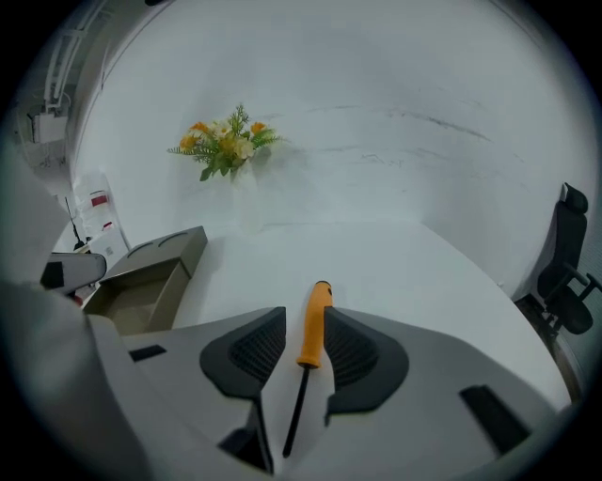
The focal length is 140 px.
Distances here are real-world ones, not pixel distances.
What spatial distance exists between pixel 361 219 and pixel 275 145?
1.012ft

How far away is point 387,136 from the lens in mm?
277

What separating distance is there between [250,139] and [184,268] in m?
0.29

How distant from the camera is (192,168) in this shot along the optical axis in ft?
1.24

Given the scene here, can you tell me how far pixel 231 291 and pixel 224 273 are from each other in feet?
0.18

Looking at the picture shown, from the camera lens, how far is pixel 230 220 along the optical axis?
444mm

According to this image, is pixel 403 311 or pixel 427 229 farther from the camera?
pixel 427 229

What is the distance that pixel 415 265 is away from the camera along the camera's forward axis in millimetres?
203

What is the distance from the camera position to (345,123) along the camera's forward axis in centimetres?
28.1

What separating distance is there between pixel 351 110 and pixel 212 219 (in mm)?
537

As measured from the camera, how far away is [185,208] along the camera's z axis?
448mm

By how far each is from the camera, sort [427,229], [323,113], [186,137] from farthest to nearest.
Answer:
[427,229] → [323,113] → [186,137]

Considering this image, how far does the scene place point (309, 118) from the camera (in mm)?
287

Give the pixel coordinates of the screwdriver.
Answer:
[316,324]

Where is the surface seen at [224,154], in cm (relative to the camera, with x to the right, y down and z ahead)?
(-16.7, -17.9, 24.7)

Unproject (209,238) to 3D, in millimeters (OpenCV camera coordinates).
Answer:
(-288, -7, 384)

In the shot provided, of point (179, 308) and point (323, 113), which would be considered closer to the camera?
point (179, 308)

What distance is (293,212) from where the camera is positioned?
405 millimetres
